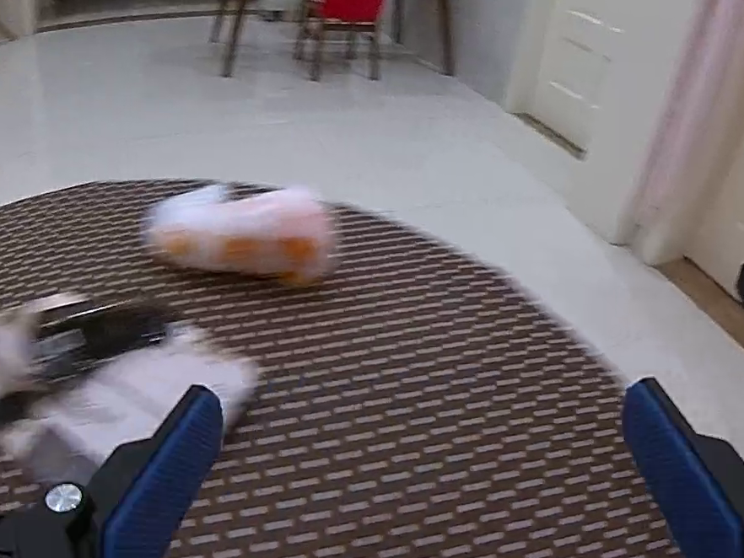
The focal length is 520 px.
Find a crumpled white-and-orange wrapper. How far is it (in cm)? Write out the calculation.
Pixel: (239, 243)
Edge pixels: (234, 273), (245, 195)
Apparent size = sqrt((245 - 234)^2 + (273 - 195)^2) = 79 px
Actual size: about 4.5 cm
Distance from the camera = focal length * actual size / apparent size = 520 * 4.5 / 79 = 29.6 cm
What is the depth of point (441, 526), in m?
0.19
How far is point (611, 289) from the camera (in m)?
1.65
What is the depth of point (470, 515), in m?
0.20
